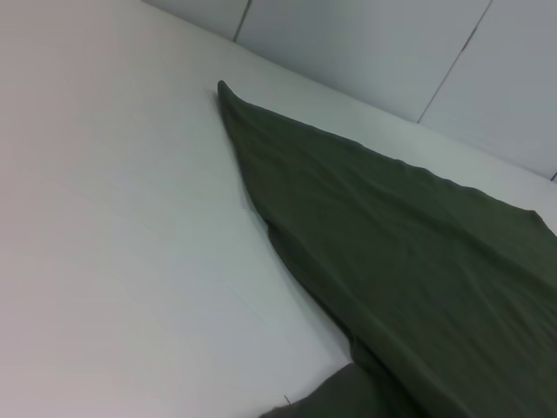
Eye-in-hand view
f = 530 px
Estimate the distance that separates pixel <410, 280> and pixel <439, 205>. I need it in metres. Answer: 0.235 m
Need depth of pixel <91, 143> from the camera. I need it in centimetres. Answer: 37.8 cm
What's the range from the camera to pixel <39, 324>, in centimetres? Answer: 22.1 cm
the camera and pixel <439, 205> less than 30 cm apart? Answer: no
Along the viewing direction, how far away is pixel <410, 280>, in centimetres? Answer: 41.8 cm
